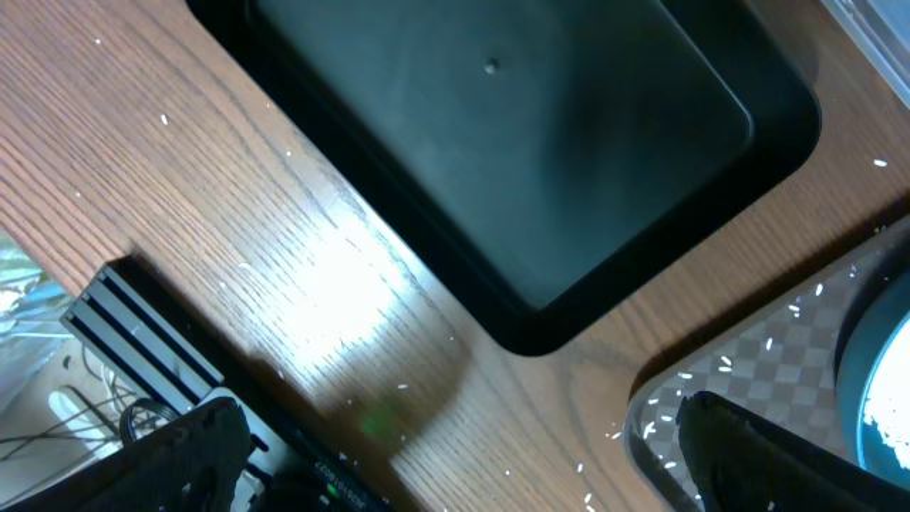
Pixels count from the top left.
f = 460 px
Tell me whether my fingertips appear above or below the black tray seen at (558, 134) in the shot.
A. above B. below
B.
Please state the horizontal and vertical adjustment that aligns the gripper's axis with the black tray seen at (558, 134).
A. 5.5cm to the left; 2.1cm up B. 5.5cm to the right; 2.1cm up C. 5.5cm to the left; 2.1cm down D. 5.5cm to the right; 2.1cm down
B.
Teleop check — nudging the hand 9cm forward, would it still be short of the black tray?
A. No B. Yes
B.
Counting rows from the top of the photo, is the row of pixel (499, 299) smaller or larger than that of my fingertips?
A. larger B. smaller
B.
